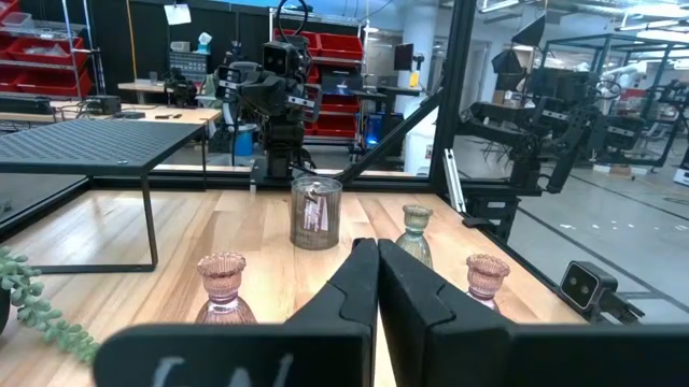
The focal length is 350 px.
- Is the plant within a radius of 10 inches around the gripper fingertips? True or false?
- False.
